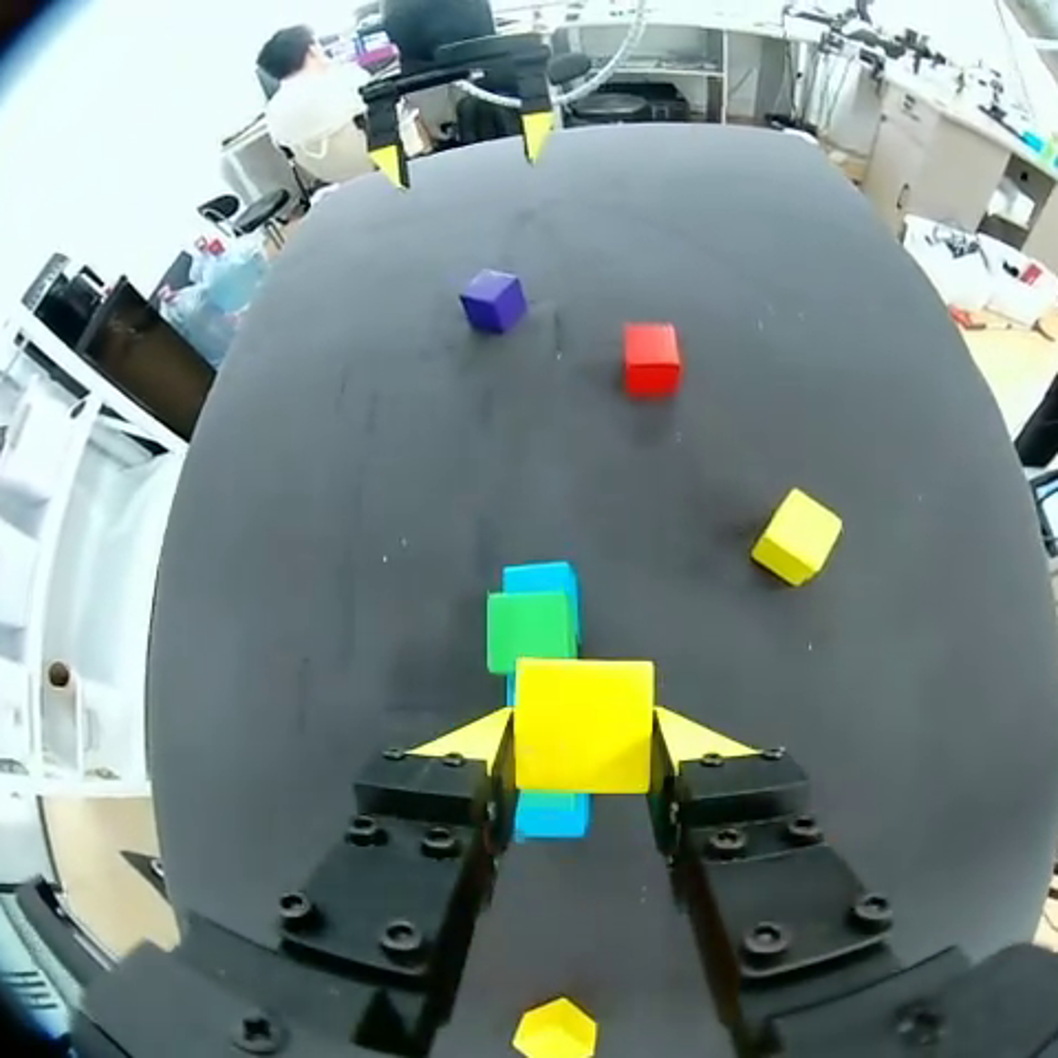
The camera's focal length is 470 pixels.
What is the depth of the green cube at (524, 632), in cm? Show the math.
Real size ≈ 3.2 cm
Edges: (489, 634), (575, 631)
Apparent size = √((575 - 489)² + (634 - 631)²) = 86 px
Distance from the camera = focal length · real size / apparent size = 470 · 3.2 / 86 = 17.5 cm
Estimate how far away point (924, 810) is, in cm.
17.0
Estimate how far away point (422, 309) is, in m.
0.316
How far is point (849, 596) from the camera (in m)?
0.216
